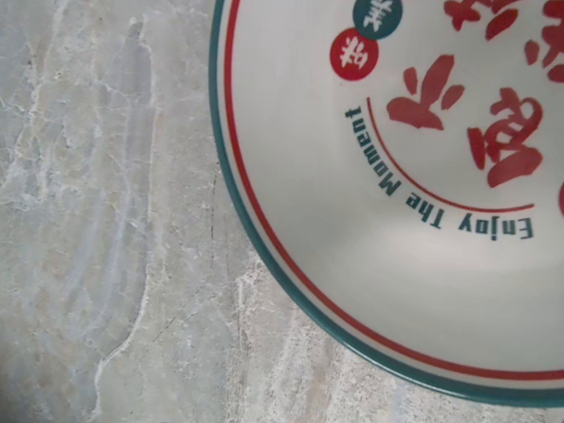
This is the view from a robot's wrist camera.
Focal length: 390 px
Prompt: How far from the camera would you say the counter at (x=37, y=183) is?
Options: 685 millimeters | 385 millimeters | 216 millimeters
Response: 216 millimeters

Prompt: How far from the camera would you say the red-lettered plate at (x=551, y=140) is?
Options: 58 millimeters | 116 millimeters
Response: 116 millimeters

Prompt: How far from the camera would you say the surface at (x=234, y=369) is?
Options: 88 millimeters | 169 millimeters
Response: 169 millimeters

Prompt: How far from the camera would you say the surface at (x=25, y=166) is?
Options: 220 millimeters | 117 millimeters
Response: 220 millimeters

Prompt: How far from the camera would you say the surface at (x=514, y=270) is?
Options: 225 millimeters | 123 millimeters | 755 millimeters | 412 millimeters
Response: 123 millimeters

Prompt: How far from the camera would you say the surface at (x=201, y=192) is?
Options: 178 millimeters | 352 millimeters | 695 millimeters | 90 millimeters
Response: 178 millimeters

